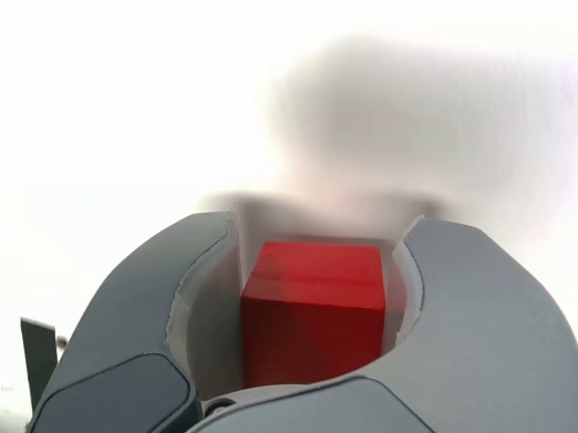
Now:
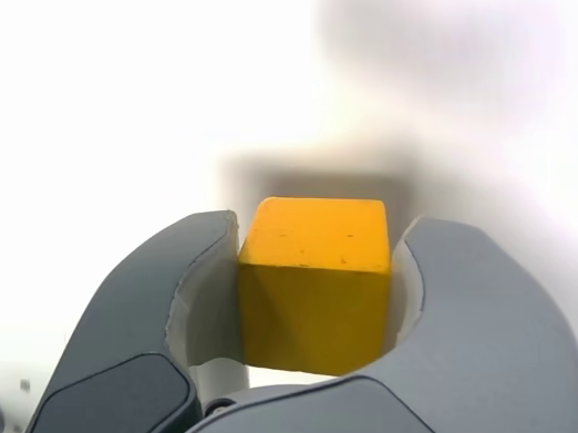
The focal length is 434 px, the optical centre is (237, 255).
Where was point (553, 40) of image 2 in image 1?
out of view
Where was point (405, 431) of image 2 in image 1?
on the gripper
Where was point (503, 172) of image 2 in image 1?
out of view
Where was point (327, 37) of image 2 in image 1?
out of view
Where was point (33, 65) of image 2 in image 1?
out of view
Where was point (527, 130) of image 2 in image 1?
out of view
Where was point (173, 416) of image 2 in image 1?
on the gripper
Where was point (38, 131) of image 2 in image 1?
out of view
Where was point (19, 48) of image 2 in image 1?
out of view
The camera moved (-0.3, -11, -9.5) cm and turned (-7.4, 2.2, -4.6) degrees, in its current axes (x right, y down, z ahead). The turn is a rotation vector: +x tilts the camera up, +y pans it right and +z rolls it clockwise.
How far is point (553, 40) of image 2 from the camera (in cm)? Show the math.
Match in image 1: out of view, so can't triangulate
Depth ~ 13.7 cm
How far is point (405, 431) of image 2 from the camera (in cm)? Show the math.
Match in image 1: it moves with the camera, so can't triangulate
Depth ~ 5.5 cm
